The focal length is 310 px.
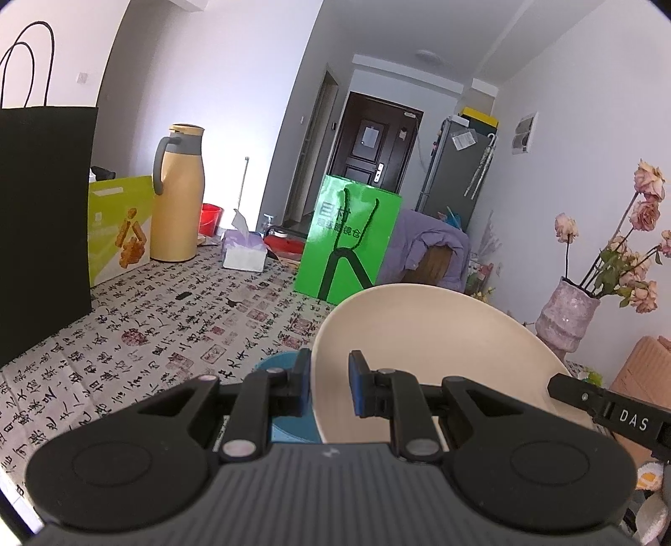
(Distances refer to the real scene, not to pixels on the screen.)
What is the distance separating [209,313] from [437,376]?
0.467 m

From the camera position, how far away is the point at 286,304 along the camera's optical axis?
2.227ft

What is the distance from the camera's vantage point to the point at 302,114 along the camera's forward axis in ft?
10.373

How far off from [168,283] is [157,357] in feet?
0.799

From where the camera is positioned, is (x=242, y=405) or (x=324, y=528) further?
(x=242, y=405)

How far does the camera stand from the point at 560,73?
4.633 feet

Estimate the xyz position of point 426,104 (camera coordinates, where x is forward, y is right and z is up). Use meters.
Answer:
(4.442, 1.558, 2.872)

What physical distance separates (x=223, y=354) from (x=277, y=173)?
3023mm

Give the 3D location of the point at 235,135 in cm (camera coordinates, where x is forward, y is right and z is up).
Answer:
(285.4, -98.7, 146.5)

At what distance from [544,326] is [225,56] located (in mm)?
3538

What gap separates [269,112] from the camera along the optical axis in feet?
8.933

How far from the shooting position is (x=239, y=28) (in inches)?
95.41

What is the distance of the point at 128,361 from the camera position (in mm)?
376

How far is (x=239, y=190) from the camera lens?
3.047 metres

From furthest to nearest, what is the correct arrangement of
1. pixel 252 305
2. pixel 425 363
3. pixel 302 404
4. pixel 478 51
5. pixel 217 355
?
pixel 478 51, pixel 252 305, pixel 217 355, pixel 425 363, pixel 302 404

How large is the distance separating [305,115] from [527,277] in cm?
289.9

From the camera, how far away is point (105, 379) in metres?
0.330

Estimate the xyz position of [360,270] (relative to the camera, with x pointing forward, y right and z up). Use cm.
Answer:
(70.9, 6.3, 1.8)

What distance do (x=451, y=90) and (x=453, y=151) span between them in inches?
78.49

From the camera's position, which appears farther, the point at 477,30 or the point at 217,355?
the point at 477,30

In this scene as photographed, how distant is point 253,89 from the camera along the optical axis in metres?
2.657

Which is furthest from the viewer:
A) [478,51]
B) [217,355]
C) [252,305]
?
[478,51]

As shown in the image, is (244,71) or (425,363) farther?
(244,71)
